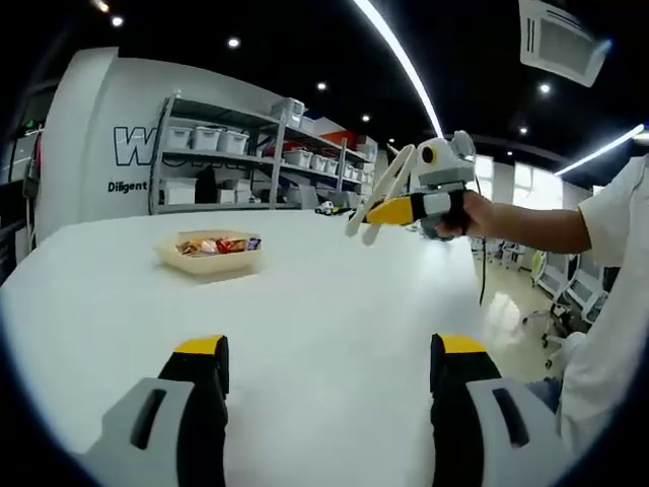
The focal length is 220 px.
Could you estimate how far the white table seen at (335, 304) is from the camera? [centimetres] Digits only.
25.9
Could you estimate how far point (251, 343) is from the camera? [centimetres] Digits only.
16.7
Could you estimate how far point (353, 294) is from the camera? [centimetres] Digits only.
29.3
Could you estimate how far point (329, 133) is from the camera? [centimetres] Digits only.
392.5
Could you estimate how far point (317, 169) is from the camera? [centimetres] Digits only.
315.6
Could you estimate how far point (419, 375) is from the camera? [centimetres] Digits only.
14.2
